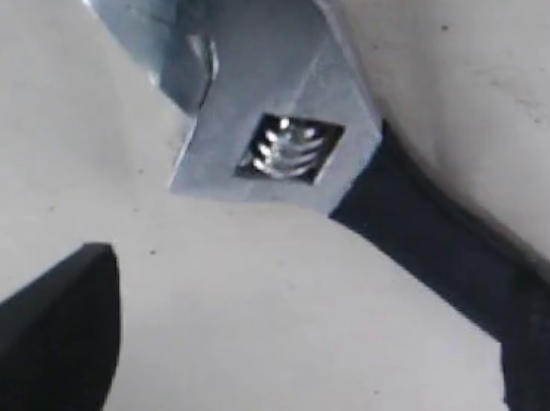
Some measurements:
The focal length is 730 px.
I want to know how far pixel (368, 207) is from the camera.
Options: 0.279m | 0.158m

0.158m

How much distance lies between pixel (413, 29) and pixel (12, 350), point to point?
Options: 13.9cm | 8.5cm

8.5cm

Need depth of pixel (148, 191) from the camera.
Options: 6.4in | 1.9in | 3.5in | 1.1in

6.4in

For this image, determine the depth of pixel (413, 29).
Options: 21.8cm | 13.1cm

13.1cm

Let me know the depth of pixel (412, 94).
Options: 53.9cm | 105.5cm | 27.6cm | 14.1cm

14.1cm

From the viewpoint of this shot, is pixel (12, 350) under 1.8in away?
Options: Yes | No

No

